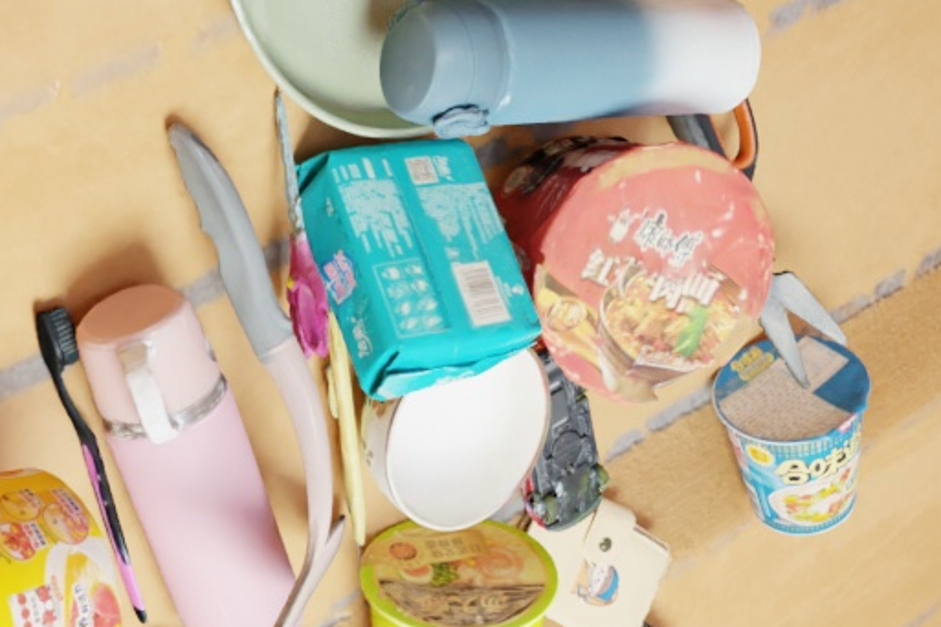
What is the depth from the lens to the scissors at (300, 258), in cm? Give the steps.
Edge pixels: (275, 94), (326, 357)
Real span across the line of sight ≈ 13.2 cm
Span in pixels = √((326 - 275)² + (357 - 94)²) = 268 px
Focal length ≈ 1680 px
Depth = focal length × real span / span in pixels = 1680 × 13.2 / 268 = 82.7 cm
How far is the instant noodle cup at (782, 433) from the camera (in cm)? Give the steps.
Edge pixels: (802, 333), (801, 535)
Real span across the line of sight ≈ 13.3 cm
Span in pixels = √((802 - 801)² + (535 - 333)²) = 202 px
Depth = focal length × real span / span in pixels = 1680 × 13.3 / 202 = 110.6 cm
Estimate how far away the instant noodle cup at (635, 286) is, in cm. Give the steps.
Edge pixels: (510, 240), (775, 242)
Real span across the line of sight ≈ 14.3 cm
Span in pixels = √((775 - 510)² + (242 - 240)²) = 265 px
Depth = focal length × real span / span in pixels = 1680 × 14.3 / 265 = 90.7 cm
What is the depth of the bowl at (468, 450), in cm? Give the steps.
Edge pixels: (369, 475), (550, 409)
Real span across the line of sight ≈ 10.5 cm
Span in pixels = √((550 - 369)² + (475 - 409)²) = 193 px
Depth = focal length × real span / span in pixels = 1680 × 10.5 / 193 = 91.4 cm
